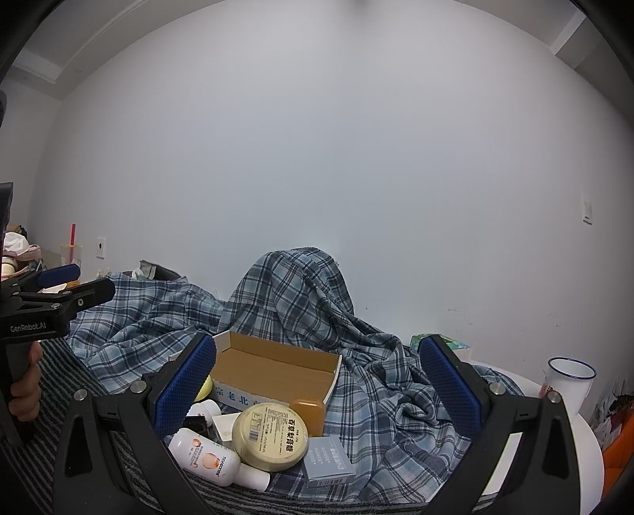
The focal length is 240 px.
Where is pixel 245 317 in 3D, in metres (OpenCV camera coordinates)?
(-0.156, 0.118, 0.515)

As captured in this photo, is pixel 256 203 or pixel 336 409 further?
pixel 256 203

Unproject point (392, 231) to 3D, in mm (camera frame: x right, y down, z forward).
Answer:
(206, -89, 628)

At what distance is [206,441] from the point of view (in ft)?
0.504

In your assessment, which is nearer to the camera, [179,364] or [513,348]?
[179,364]

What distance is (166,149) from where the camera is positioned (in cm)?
72.2

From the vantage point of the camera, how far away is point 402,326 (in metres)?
0.632

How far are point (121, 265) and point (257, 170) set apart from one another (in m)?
0.693

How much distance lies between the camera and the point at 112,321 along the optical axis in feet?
1.176

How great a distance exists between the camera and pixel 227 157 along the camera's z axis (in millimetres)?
688

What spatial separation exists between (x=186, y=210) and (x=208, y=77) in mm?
572

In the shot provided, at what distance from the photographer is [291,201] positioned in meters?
0.664

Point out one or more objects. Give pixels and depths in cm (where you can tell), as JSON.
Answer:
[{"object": "grey box", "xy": [329, 462], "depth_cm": 18.0}, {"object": "open cardboard box", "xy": [274, 374], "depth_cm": 39.7}, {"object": "white bottle", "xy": [204, 462]}, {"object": "round cream tin", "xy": [270, 435], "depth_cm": 17.7}]

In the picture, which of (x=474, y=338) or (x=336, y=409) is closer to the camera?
(x=336, y=409)

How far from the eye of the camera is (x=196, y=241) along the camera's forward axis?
2.334 feet

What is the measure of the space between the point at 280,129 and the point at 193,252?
474 millimetres

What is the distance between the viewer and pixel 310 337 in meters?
0.512

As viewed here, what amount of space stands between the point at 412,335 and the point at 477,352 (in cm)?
24.2
